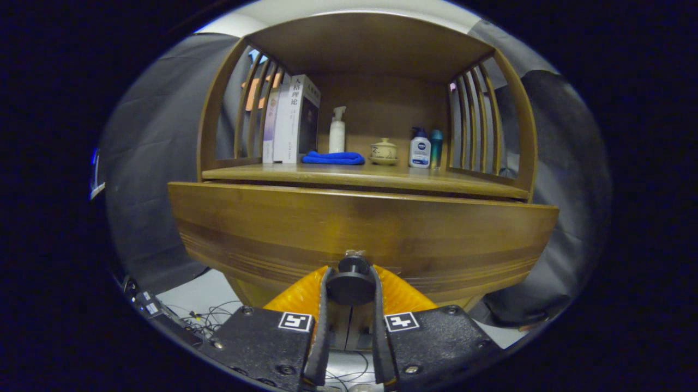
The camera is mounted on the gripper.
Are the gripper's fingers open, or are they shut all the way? They are at least partly open, with a gap between them.
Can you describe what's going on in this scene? A gripper with orange and black fingers is positioned at the front of a wooden cabinet with a drawer. On the open shelf above are some thick books, a blue cloth, a small lidded pot and several bottles. Dark grey fabric hangs around the sides, and some cables lie on the floor.
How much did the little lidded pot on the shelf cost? Can't tell from the photo.
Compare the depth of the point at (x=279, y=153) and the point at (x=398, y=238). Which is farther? the point at (x=279, y=153)
